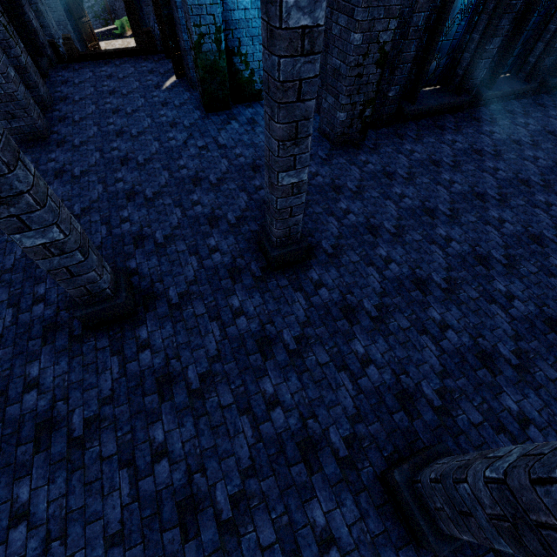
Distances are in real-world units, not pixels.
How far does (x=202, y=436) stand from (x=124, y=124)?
888cm

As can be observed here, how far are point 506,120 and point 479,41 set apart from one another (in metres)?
2.70

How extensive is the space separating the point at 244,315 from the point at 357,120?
20.1 feet

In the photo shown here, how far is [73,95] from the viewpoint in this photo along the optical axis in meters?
9.37

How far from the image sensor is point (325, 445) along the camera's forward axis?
11.5ft

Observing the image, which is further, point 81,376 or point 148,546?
point 81,376

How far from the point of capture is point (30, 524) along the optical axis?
9.90ft

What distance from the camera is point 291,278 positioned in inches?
199

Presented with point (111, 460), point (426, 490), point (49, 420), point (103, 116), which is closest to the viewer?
point (426, 490)

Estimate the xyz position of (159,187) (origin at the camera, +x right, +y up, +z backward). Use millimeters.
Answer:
(-2781, 2129, -6520)

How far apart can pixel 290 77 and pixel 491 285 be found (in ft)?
15.9

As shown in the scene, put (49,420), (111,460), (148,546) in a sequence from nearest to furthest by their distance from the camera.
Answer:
(148,546), (111,460), (49,420)

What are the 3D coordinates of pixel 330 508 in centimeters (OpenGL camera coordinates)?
(59, -260, -315)

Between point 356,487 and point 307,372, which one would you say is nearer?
point 356,487

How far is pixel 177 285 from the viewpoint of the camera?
491 cm

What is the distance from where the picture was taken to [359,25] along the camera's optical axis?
18.7ft

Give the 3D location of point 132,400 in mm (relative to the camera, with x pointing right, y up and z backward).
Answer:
(-1975, -1657, -3773)

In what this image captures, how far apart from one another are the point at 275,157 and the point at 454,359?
12.8 feet

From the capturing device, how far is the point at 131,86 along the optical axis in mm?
9883

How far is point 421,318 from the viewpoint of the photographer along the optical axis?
15.1ft

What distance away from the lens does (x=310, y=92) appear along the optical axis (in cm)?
299

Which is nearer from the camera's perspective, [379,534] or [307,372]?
[379,534]

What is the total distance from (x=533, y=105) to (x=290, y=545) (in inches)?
552
